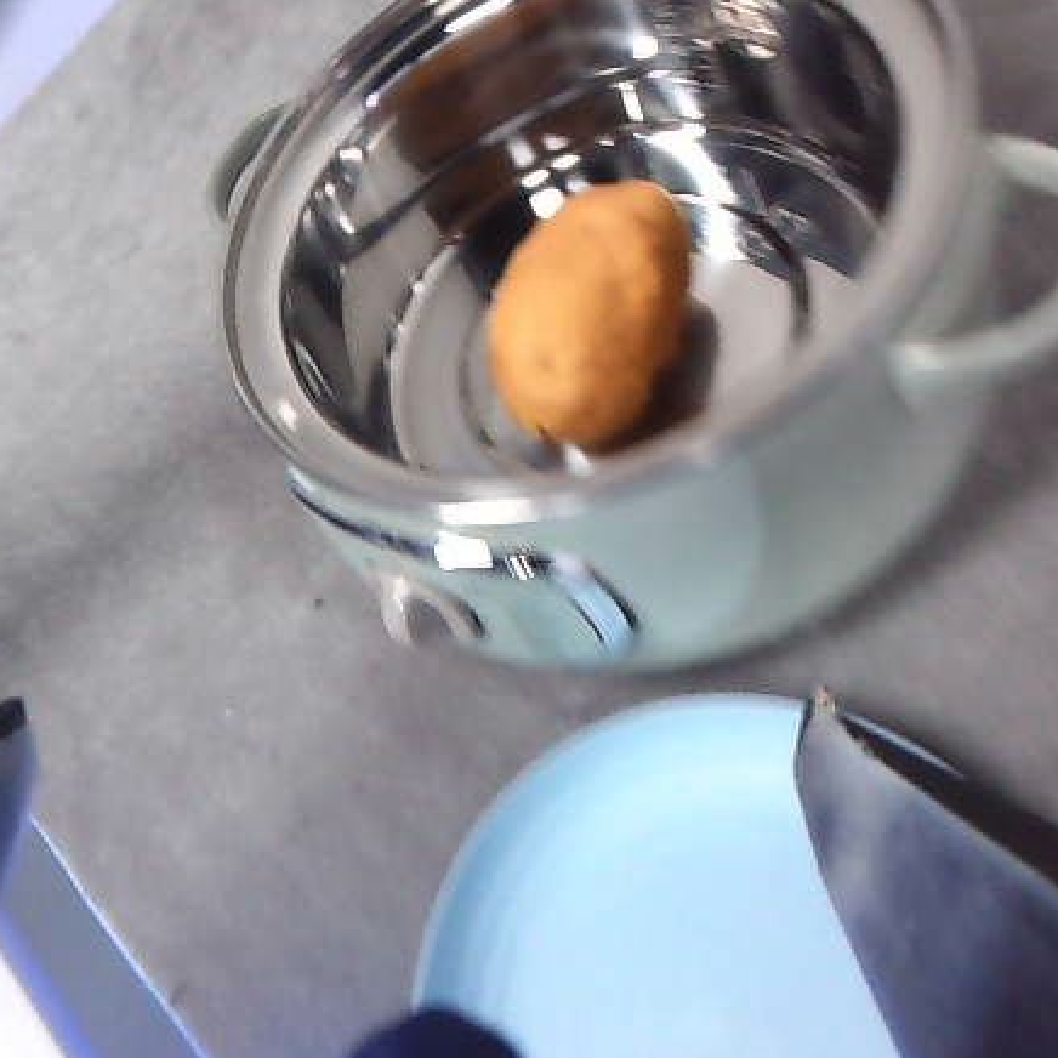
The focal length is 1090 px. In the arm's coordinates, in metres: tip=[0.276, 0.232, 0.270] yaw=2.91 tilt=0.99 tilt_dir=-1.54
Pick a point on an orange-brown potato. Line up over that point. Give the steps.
Orange-brown potato: at (586, 316)
Where the gripper would land: (719, 1027)
Error right in the image: about 0.000 m
Error up in the image: about 0.196 m
Image right, in the arm's axes = (cos(yaw), sin(yaw)) = (cos(2.91), sin(2.91)) = (-0.973, 0.230)
Image up, in the arm's axes = (-sin(yaw), cos(yaw)) = (-0.230, -0.973)
Move = error right * image right + error up * image up = 0.000 * (-0.973, 0.230) + 0.196 * (-0.230, -0.973) = (-0.045, -0.191) m
Goal = tip + move = (0.276, 0.232) + (-0.045, -0.191) = (0.231, 0.041) m
Length of the move = sqrt((-0.045)^2 + (-0.191)^2) = 0.196 m
Already lined up (within 0.02 m)? 0.196 >= 0.02, so no
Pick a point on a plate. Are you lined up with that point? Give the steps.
Plate: at (634, 923)
Where the gripper would land: (719, 1027)
Error right in the image: about -0.023 m
Error up in the image: about 0.032 m
Image right, in the arm's axes = (cos(yaw), sin(yaw)) = (cos(2.91), sin(2.91)) = (-0.973, 0.230)
Image up, in the arm's axes = (-sin(yaw), cos(yaw)) = (-0.230, -0.973)
Move = error right * image right + error up * image up = -0.023 * (-0.973, 0.230) + 0.032 * (-0.230, -0.973) = (0.015, -0.036) m
Goal = tip + move = (0.276, 0.232) + (0.015, -0.036) = (0.291, 0.196) m
Length of the move = sqrt(0.015^2 + (-0.036)^2) = 0.039 m
Lined up (within 0.02 m)? 0.039 >= 0.02, so no
